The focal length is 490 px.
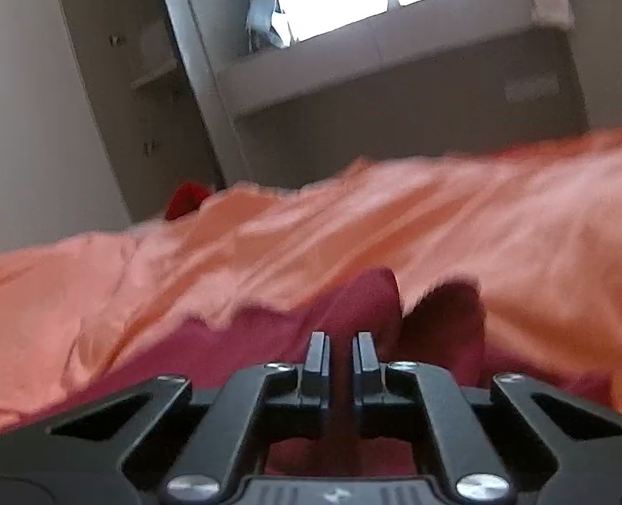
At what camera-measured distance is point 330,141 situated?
7.644 ft

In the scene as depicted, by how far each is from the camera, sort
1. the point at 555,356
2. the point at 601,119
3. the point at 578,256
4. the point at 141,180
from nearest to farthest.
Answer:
the point at 555,356 < the point at 578,256 < the point at 601,119 < the point at 141,180

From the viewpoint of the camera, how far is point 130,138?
84.22 inches

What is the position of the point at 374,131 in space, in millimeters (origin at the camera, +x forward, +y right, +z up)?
(2236, 291, 560)

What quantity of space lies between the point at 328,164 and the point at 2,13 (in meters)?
1.685

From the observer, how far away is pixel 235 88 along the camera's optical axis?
6.331 ft

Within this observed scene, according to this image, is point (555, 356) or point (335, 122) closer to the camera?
point (555, 356)

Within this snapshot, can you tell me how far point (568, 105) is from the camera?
1.851 m

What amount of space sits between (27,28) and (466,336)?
85.46 inches

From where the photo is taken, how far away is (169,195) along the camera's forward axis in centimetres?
232.2

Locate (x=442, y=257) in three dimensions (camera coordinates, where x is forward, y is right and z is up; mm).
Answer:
(423, 114, -5)

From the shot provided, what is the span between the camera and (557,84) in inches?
72.41

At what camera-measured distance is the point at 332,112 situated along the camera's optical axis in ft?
7.429

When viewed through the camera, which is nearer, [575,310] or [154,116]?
[575,310]

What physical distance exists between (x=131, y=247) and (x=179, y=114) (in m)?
1.593

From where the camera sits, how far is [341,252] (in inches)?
20.80

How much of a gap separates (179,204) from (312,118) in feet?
3.627

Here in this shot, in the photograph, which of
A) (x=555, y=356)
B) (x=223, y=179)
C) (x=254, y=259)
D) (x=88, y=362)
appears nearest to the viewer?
(x=555, y=356)

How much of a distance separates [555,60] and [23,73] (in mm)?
2225

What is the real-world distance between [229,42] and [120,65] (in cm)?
55.8

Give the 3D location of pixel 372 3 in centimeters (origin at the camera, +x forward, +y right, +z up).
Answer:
(218.4, 28.7, 120.9)

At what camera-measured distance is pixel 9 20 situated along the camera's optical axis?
63.32 inches

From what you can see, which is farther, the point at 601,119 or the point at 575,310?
the point at 601,119
